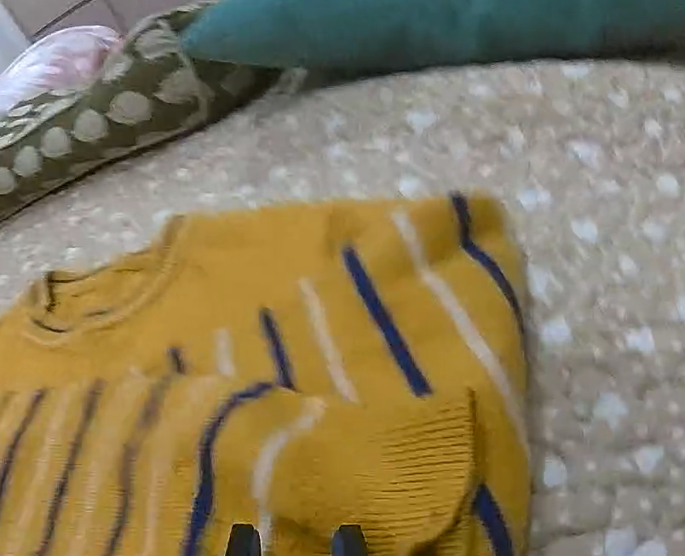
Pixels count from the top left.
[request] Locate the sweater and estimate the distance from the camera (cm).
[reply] (147,431), 16.5 cm
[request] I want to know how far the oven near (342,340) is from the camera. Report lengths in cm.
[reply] I can't spot any oven.
